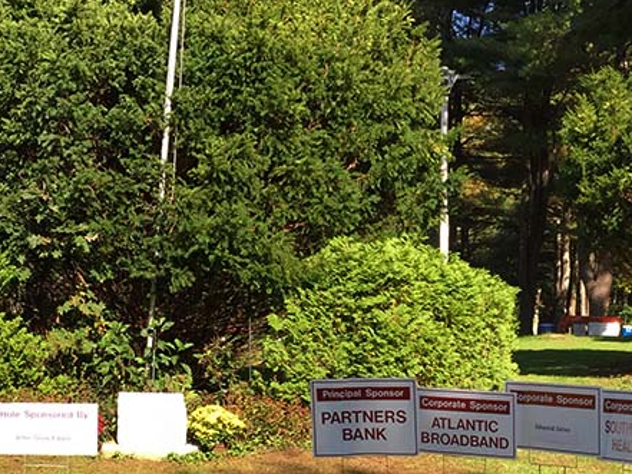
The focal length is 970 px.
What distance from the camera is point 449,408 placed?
8.42 metres

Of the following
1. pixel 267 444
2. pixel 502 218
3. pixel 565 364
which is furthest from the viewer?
pixel 502 218

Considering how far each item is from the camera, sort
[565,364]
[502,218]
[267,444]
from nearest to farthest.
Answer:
1. [267,444]
2. [565,364]
3. [502,218]

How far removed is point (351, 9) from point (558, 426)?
6.50 m

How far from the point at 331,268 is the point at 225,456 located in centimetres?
243

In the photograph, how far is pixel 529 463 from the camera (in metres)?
10.7

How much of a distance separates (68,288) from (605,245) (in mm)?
9729

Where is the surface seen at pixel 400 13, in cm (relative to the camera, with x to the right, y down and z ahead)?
(114, -307, 1331)

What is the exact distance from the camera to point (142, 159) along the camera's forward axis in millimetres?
11223

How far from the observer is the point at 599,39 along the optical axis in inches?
1052

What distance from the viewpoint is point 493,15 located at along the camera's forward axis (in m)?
33.1

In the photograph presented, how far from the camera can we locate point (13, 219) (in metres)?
11.3

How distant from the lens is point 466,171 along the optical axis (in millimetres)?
12864

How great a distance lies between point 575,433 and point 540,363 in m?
11.9

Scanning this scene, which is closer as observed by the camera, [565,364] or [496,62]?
[565,364]

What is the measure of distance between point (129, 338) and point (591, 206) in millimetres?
9114

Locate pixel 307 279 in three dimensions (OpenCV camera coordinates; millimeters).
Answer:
(-120, 489, 11339)

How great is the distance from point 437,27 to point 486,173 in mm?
10695

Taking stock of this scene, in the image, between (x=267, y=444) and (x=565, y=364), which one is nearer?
(x=267, y=444)

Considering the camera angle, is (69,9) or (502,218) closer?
(69,9)

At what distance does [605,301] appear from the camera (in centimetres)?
3449

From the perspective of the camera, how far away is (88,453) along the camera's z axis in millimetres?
7945

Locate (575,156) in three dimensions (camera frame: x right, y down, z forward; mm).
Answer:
(4433, -1419, 17392)
